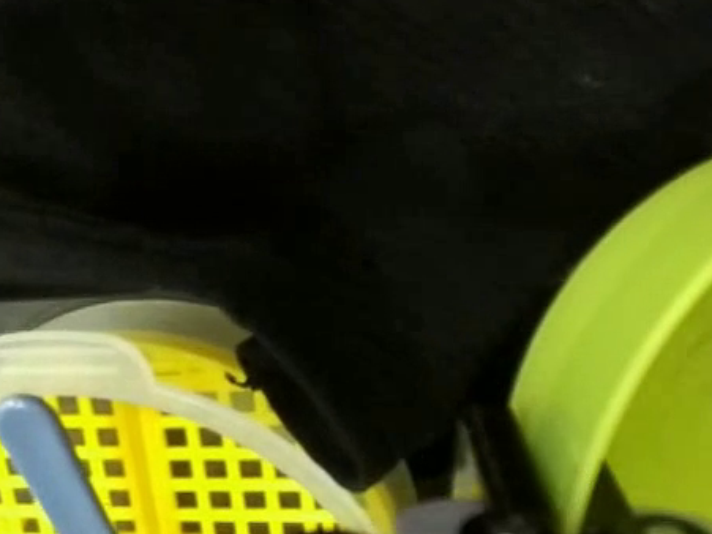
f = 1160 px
Tell me the distance from the viewpoint to pixel (215, 417). (in millimetres)
around 277 millimetres
Camera-to-pixel (374, 84) range, in millimetres?
around 245 millimetres
Would you say pixel (348, 387) is behind pixel (231, 490), depth-wise, from the camera's view? (Y/N)
N
Estimate depth: pixel (524, 394). (in millimetres)
around 171 millimetres
Estimate the distance that separates pixel (104, 144) and pixel (348, 387). (in millimetres)
around 74 millimetres
